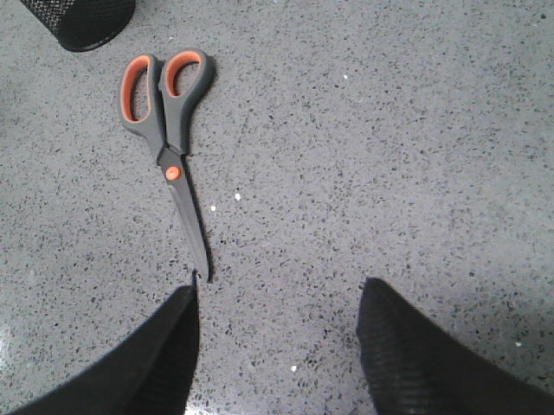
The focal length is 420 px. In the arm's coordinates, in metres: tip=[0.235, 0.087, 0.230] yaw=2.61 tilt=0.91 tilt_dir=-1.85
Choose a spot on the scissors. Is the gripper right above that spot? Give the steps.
Scissors: pixel (164, 125)
Spot straight below the gripper: (354, 367)
Error right in the image ≈ -0.116 m
Error up in the image ≈ 0.171 m
Image right, in the arm's axes = (cos(yaw), sin(yaw)) = (cos(2.61), sin(2.61)) = (-0.862, 0.507)
Image up, in the arm's axes = (-sin(yaw), cos(yaw)) = (-0.507, -0.862)
Move = error right * image right + error up * image up = -0.116 * (-0.862, 0.507) + 0.171 * (-0.507, -0.862) = (0.013, -0.206) m
Target = tip + move = (0.235, 0.087) + (0.013, -0.206) = (0.248, -0.119) m
Distance to move = sqrt(0.013^2 + (-0.206)^2) = 0.206 m
Lined up (within 0.02 m)? 0.206 >= 0.02, so no
